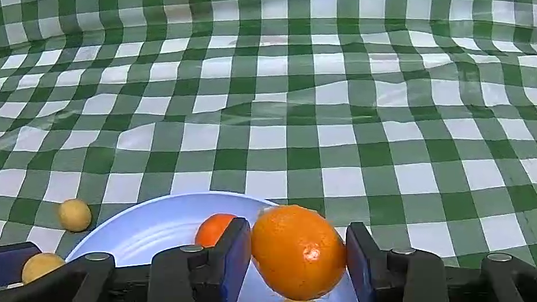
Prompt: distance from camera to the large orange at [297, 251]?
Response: Around 131 mm.

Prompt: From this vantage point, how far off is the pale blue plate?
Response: Around 295 mm.

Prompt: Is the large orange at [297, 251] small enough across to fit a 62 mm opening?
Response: Yes.

